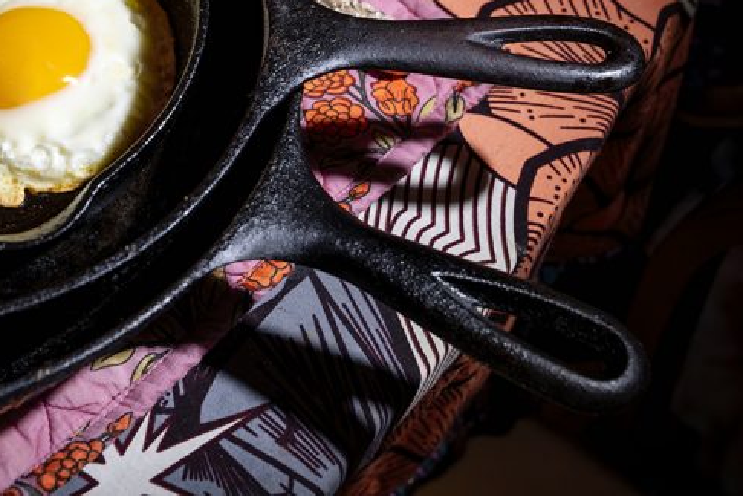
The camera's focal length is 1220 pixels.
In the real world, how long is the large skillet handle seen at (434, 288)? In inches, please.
It's about 4.5 inches long.
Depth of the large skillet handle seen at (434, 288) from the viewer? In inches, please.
Looks like 12.6 inches.
